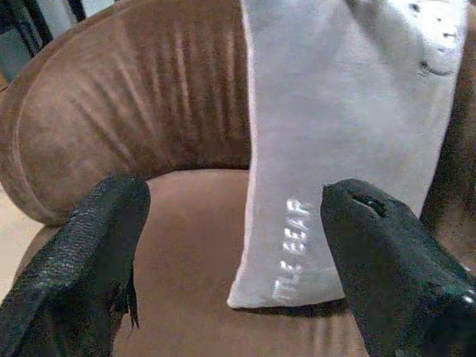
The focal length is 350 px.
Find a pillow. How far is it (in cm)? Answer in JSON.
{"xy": [354, 58], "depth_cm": 31.2}
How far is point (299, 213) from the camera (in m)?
0.36
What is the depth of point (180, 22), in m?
0.64
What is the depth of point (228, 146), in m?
0.69
